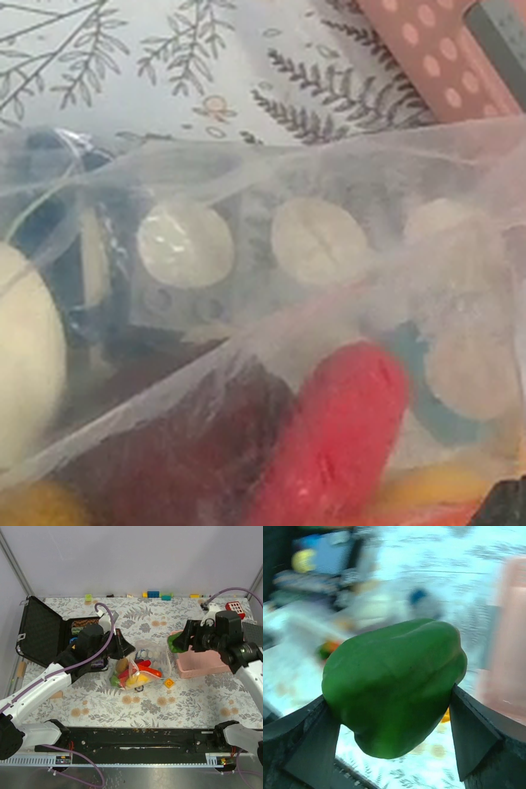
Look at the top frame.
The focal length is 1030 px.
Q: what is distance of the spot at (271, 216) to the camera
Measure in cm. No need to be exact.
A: I'd say 34 centimetres.
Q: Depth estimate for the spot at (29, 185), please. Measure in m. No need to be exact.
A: The camera is 0.36 metres from the spot at (29, 185).
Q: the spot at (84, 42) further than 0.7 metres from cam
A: nope
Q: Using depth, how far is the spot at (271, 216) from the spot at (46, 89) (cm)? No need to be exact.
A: That's roughly 10 centimetres.
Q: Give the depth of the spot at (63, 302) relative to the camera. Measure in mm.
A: 330 millimetres or so.
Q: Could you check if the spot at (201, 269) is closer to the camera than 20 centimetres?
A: nope
